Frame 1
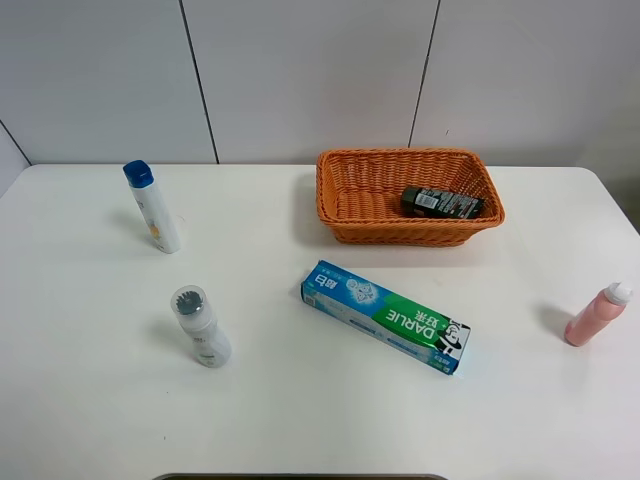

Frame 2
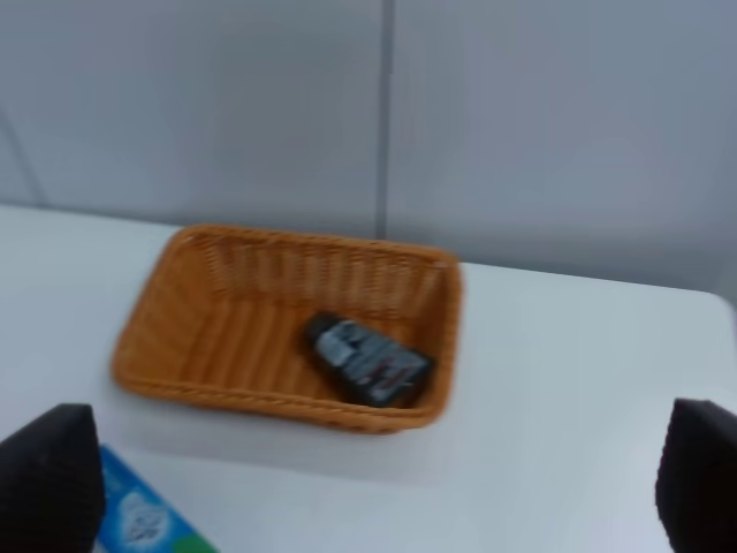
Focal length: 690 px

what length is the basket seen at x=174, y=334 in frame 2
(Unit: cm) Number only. 29.2
